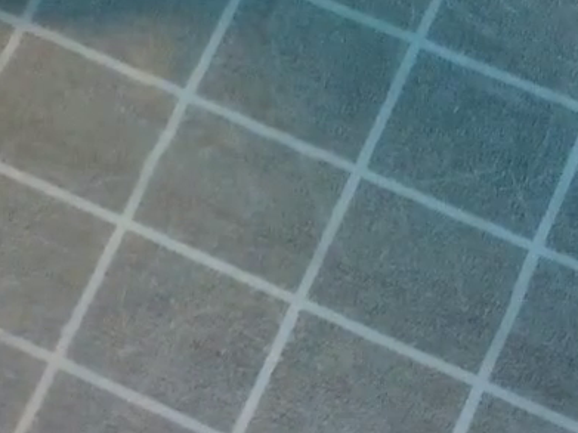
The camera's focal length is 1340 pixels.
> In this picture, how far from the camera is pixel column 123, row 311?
~33.7 centimeters
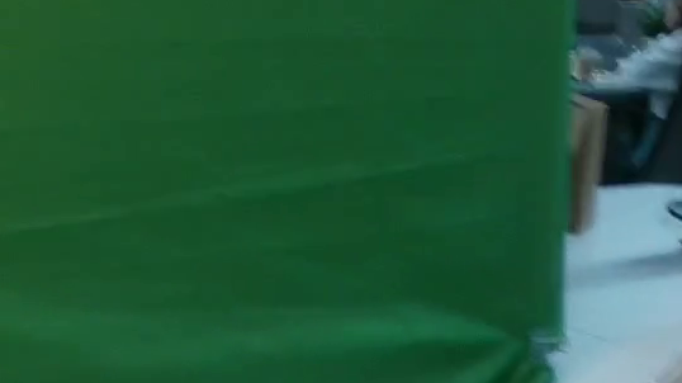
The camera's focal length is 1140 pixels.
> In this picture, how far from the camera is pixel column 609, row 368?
~100.2 centimeters
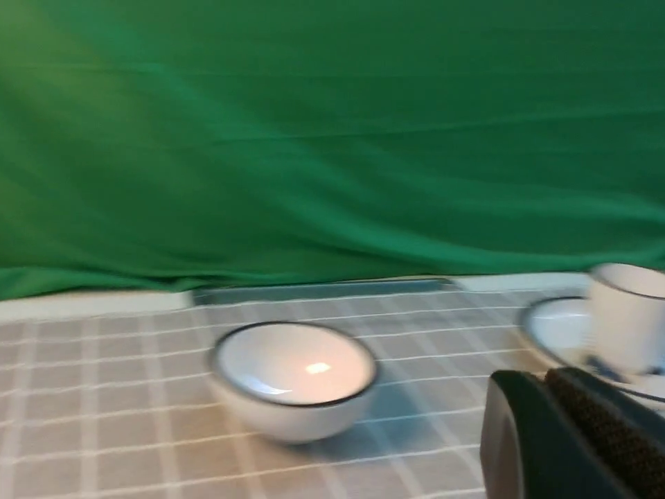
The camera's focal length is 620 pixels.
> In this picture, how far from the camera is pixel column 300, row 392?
~44.2 centimeters
